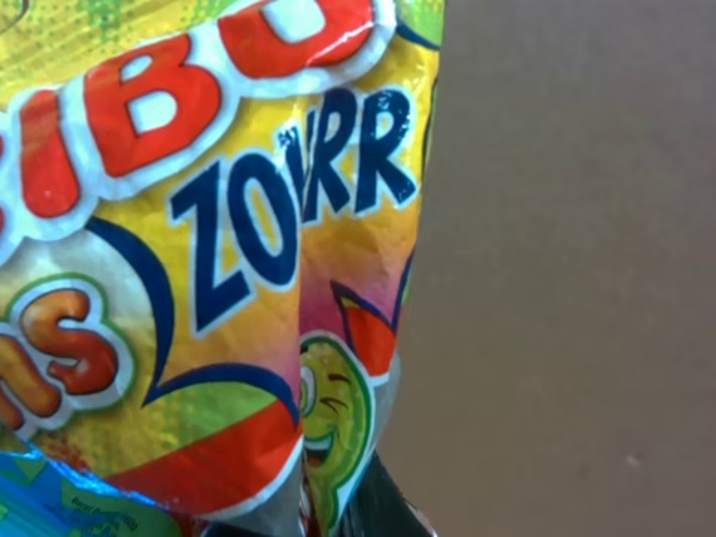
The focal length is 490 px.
The range from the camera to pixel (x=566, y=378) is 24.1 centimetres.
The estimated distance from pixel (x=566, y=378) to pixel (x=466, y=129) is 13.3 centimetres.
In the depth comparison of pixel (x=442, y=96) and pixel (x=566, y=349), the closer one is pixel (x=442, y=96).
The depth of pixel (x=490, y=464) is 27.0 centimetres.
From where the picture was taken, pixel (x=664, y=394) is about 24.5 centimetres away.
